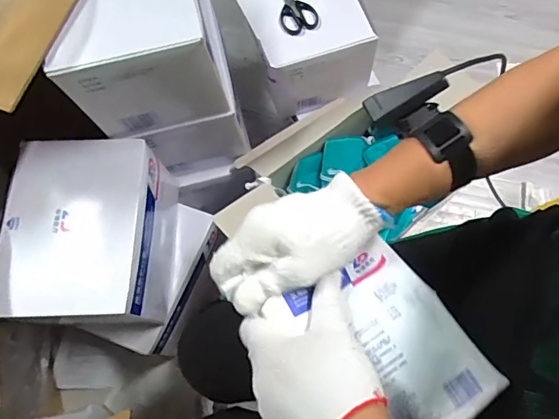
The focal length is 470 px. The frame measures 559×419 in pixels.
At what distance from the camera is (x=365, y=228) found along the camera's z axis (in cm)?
35.7

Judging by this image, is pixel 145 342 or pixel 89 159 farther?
pixel 145 342

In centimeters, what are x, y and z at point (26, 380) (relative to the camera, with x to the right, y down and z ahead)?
(-40.1, 27.3, 80.2)

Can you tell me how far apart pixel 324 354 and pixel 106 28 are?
0.531m

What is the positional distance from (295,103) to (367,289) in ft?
1.936

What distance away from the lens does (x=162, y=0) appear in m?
0.651

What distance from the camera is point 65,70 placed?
58.6 cm

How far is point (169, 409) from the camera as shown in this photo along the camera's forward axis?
3.217ft

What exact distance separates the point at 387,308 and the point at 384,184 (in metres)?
0.098

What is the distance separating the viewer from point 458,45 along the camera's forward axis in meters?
1.228

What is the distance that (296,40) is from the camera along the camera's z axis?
80.3cm

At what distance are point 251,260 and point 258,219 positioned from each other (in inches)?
1.28

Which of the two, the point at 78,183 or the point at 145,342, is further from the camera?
the point at 145,342

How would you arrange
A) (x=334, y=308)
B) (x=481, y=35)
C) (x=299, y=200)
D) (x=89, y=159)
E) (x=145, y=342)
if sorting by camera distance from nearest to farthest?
(x=334, y=308) → (x=299, y=200) → (x=89, y=159) → (x=145, y=342) → (x=481, y=35)

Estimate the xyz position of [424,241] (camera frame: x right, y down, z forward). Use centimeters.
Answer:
(16.4, 3.6, 51.1)

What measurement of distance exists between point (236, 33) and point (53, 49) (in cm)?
71.0

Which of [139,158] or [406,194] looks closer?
[406,194]

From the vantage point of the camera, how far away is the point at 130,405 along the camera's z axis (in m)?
0.960

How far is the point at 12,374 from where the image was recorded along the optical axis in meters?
0.780

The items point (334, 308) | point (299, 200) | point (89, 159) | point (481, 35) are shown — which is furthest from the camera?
point (481, 35)

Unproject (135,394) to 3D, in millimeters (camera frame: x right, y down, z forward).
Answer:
(-280, 365, 968)

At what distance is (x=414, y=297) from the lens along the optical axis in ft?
1.206

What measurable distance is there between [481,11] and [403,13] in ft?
0.754
